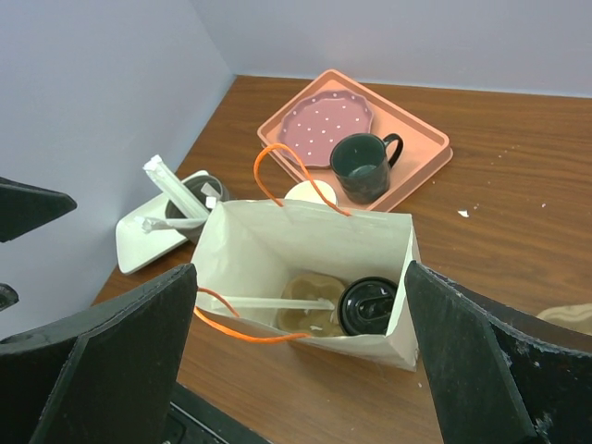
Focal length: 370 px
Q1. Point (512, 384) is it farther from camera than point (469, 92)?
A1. Nope.

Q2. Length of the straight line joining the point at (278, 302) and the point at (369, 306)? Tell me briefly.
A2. I get 12.8 centimetres.

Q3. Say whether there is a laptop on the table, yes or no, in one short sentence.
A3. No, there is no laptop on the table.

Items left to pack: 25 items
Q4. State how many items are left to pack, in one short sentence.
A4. There are 25 items left to pack.

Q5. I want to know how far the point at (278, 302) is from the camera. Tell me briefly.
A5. 50.0 centimetres.

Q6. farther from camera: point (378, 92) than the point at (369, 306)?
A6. Yep.

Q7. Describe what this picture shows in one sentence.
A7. A white bag with orange handles lies open on a wooden table between dark gripper fingers, with a pink tray holding a plate and a dark mug behind it.

